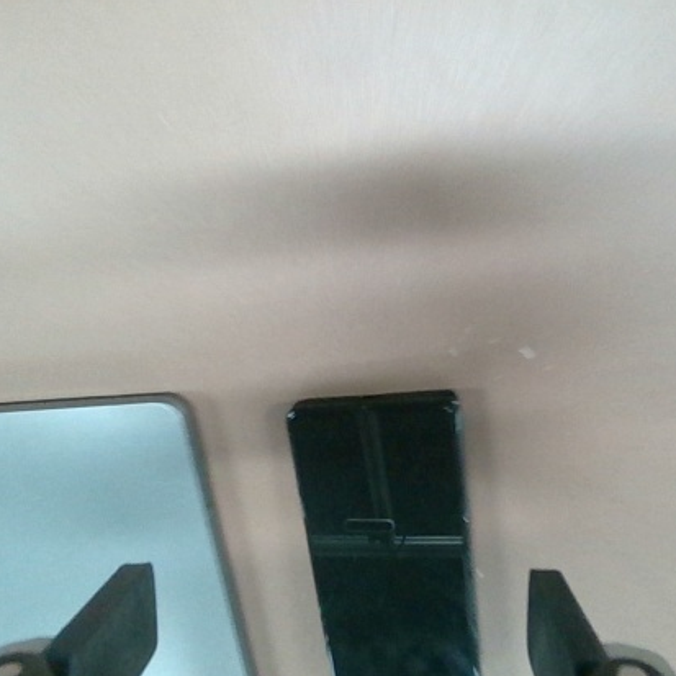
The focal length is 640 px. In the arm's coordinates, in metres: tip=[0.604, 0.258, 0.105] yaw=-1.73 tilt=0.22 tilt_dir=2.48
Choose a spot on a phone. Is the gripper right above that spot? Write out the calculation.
Phone: pixel (390, 539)
Going straight down, the gripper lands at: (387, 424)
Offset right in the picture ≈ 0.000 m
Offset up in the picture ≈ -0.058 m
Picture right, in the arm's axes = (cos(yaw), sin(yaw)) = (cos(-1.73), sin(-1.73)) = (-0.159, -0.987)
Picture up, in the arm's axes = (-sin(yaw), cos(yaw)) = (0.987, -0.159)
Move = offset right * picture right + offset up * picture up = 0.000 * (-0.159, -0.987) + (-0.058) * (0.987, -0.159) = (-0.057, 0.009) m
New position = tip + move = (0.604, 0.258) + (-0.057, 0.009) = (0.547, 0.267) m
Distance to move = sqrt((-0.057)^2 + 0.009^2) = 0.058 m
Lined up (within 0.02 m)? 0.058 >= 0.02, so no
